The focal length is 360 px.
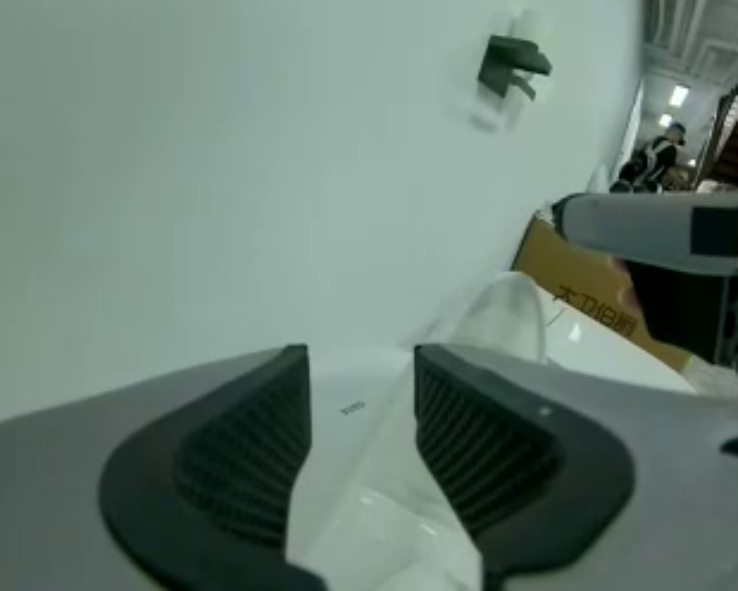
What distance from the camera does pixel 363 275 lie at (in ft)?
2.163

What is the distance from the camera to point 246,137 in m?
0.339

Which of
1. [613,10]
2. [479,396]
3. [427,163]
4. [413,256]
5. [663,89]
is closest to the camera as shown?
[479,396]

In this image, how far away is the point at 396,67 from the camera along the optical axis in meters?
0.431

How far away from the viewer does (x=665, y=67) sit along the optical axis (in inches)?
121.11

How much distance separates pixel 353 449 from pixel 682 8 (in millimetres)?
3890

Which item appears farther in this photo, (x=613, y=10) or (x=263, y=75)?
(x=613, y=10)

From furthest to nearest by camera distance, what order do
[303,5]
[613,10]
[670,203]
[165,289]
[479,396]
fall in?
[613,10]
[165,289]
[303,5]
[670,203]
[479,396]

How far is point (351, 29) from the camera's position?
34.4cm

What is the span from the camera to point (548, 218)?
142.8 centimetres

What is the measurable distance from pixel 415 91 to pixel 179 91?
36.3 centimetres

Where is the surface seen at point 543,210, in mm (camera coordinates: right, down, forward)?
(777, -337, 1472)

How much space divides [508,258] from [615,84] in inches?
68.56

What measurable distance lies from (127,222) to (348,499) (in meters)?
0.300

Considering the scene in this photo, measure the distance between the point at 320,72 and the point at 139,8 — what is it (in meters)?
0.210

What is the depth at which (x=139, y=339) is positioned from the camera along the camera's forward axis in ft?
1.271

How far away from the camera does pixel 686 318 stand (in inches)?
6.03

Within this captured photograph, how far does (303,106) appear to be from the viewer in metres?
0.365

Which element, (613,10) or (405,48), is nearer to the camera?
(405,48)

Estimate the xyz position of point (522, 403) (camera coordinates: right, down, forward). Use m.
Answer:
(0.035, 0.026, 0.083)

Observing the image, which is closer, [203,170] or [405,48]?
[203,170]

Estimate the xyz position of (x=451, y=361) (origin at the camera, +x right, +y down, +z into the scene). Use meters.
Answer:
(0.024, 0.020, 0.109)

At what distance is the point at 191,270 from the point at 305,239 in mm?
165
